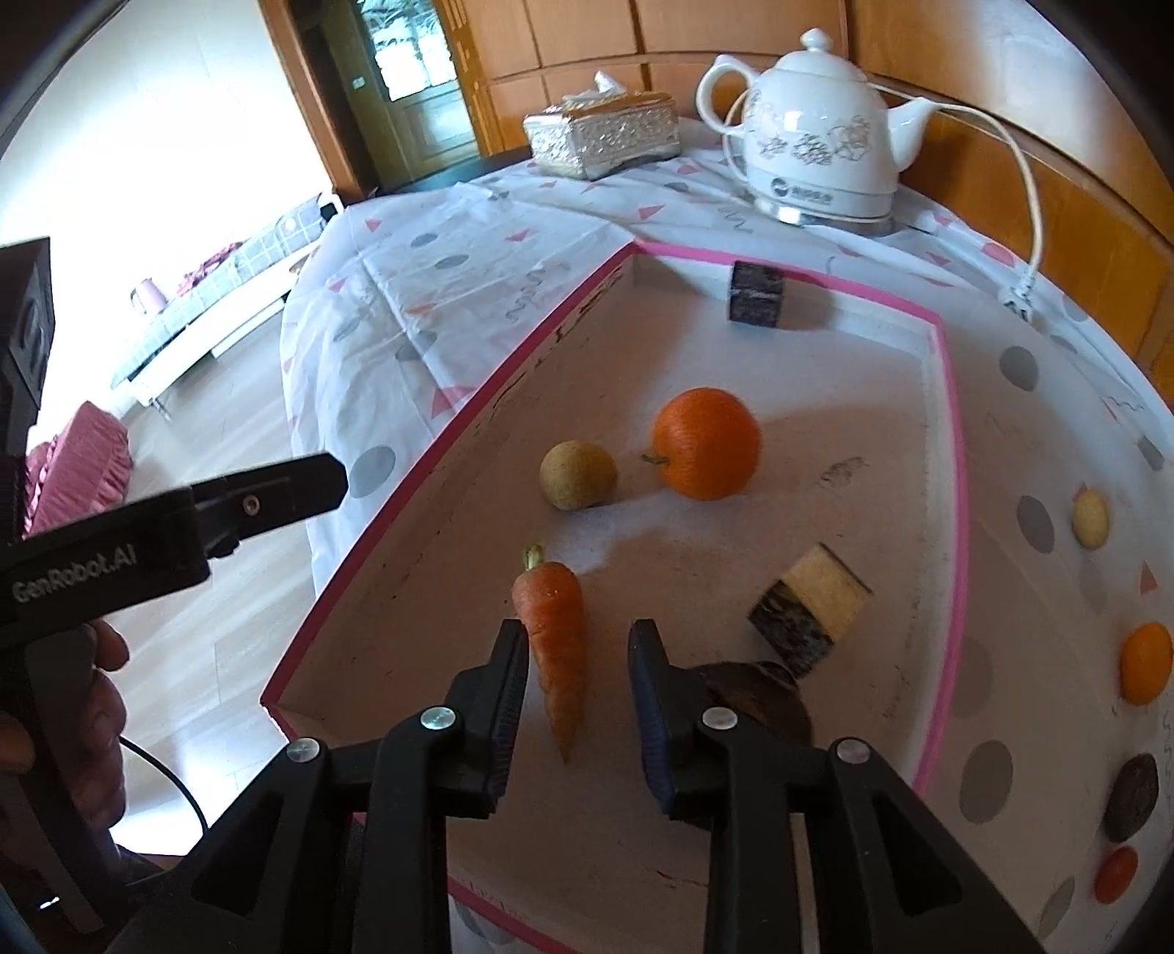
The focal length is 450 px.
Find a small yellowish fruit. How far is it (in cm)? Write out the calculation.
Pixel: (577, 475)
Endpoints: (541, 485), (615, 464)
Size in pixels = sqrt((615 - 541)^2 + (485 - 464)^2) = 77 px
Actual size: about 2.7 cm
Depth = focal length * actual size / size in pixels = 450 * 2.7 / 77 = 15.8 cm
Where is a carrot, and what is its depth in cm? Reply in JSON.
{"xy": [557, 630], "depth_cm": 12.8}
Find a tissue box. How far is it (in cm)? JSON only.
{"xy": [602, 131], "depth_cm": 38.6}
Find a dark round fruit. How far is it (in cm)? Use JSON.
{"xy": [763, 690], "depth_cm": 10.1}
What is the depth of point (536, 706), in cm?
13.3
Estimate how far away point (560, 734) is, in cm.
12.0
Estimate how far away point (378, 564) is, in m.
0.152
